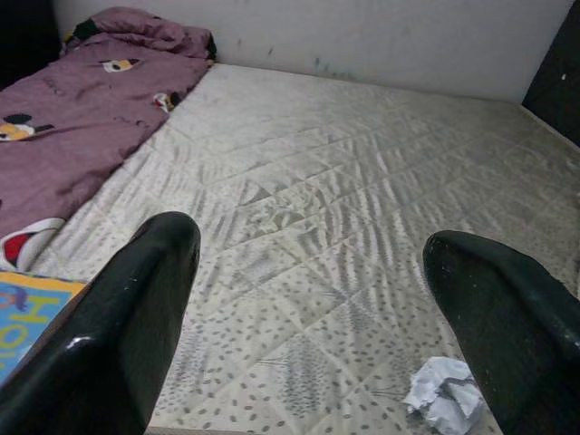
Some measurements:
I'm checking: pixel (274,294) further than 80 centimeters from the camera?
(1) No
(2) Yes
1
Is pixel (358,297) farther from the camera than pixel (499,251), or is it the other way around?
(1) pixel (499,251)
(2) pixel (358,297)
2
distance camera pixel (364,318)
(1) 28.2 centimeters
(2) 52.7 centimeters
2
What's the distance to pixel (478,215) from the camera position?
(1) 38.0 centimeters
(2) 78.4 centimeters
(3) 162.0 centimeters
2
